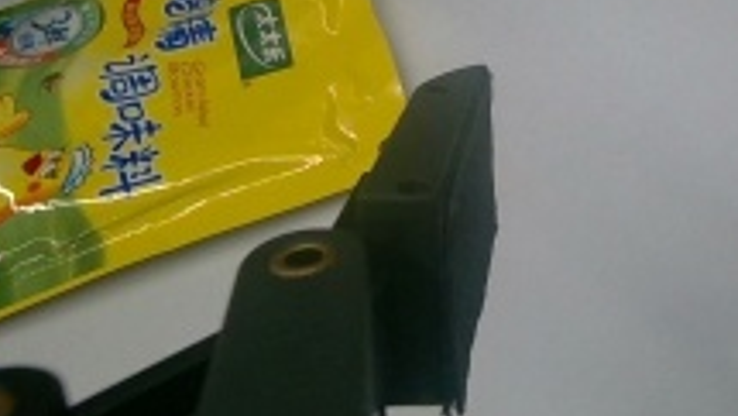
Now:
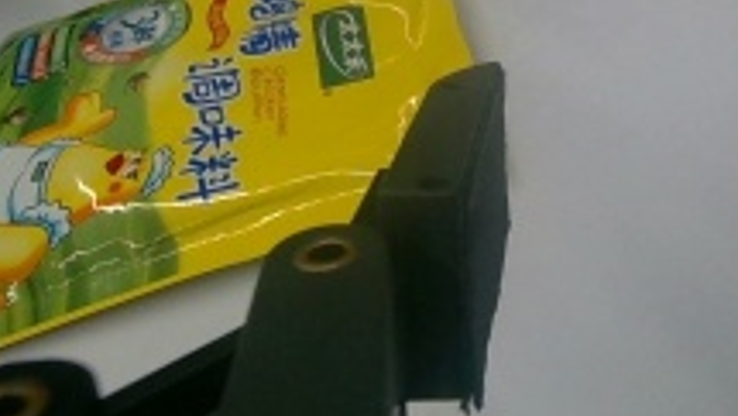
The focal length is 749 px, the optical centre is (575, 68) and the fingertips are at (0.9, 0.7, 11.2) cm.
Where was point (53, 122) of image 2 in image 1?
out of view
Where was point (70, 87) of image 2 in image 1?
out of view
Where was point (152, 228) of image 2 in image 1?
[75, 225]
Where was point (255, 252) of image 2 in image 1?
[180, 241]
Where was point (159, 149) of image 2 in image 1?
[78, 147]
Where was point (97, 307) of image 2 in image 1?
[21, 306]
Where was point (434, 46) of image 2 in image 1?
[351, 34]
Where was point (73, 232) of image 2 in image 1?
out of view
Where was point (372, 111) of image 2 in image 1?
[293, 99]
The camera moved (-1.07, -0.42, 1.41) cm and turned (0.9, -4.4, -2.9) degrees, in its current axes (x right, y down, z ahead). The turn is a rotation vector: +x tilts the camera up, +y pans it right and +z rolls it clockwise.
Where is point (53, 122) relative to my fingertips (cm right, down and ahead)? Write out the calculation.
In image 1: out of view, so can't triangulate
Estimated depth ≈ 25.7 cm
Right of the camera ≈ -18.1 cm
Down from the camera ≈ 1.9 cm
From the fingertips = (right, down, depth) - fingertips = (-18.1, 1.9, 25.7) - (0.9, 0.7, 11.2) = (-19.0, 1.2, 14.5) cm
Between the fingers? no
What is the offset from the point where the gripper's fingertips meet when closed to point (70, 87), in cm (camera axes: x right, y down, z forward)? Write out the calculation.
In image 1: out of view, so can't triangulate
Estimated depth ≈ 26.6 cm
Right of the camera ≈ -18.1 cm
Down from the camera ≈ 0.7 cm
From the fingertips = (right, down, depth) - fingertips = (-18.1, 0.7, 26.6) - (0.9, 0.7, 11.2) = (-19.0, 0.0, 15.4) cm
Between the fingers? no
